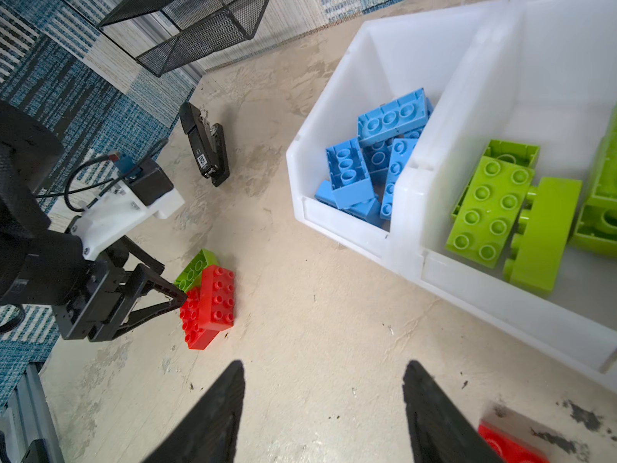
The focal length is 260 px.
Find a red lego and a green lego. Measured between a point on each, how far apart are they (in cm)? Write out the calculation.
Red lego: pixel (217, 283), depth ≈ 29.2 cm
Green lego: pixel (499, 184), depth ≈ 16.9 cm
Difference across the image ≈ 24.9 cm
Depth difference = 29.2 − 16.9 = 12.3 cm
Total distance = √(difference across the image² + depth difference²) = √(24.9² + 12.3²) = 27.8 cm
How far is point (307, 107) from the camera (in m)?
0.378
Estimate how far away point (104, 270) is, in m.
0.212
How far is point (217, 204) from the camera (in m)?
0.403
